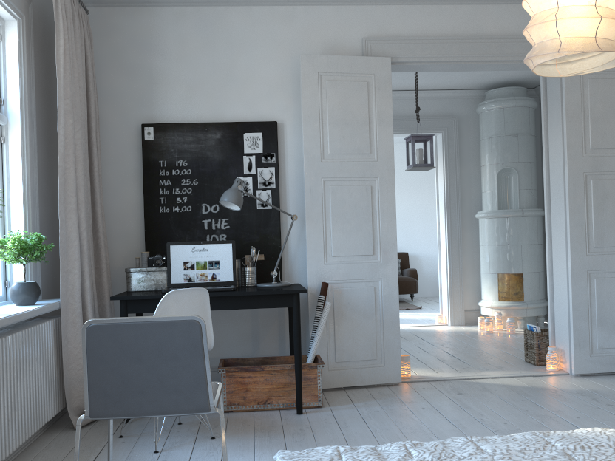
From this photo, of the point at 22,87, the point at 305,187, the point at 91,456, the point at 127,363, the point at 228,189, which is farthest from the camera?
the point at 305,187

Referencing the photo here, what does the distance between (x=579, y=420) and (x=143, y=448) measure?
2.37 m

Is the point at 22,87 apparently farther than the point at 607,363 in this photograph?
No

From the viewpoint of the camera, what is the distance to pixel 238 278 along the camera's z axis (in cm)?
444

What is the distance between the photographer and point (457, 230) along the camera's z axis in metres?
7.85

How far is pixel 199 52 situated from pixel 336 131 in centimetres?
113

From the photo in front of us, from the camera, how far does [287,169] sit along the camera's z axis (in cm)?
471

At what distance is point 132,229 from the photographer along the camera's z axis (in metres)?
4.61

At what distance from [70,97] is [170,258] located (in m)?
1.16

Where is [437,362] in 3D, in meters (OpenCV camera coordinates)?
(1.09, 1.11, 5.51)

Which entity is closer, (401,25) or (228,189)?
(228,189)

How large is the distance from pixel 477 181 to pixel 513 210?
2.52 feet

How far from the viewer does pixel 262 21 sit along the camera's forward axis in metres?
4.72

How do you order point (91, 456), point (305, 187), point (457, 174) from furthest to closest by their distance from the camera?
point (457, 174) > point (305, 187) > point (91, 456)

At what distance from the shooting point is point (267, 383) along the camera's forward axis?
406 centimetres

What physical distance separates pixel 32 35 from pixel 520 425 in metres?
3.58

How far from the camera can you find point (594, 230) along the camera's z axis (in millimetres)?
4806

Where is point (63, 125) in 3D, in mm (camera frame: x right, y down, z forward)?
(-1383, -598, 3714)

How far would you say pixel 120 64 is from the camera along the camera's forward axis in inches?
182

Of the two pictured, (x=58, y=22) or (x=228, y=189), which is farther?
(x=228, y=189)

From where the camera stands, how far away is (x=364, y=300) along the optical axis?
4.62 meters

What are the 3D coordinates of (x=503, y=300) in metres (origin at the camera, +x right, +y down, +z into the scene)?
(2.19, 0.78, 7.37)

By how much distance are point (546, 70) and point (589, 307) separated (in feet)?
9.67
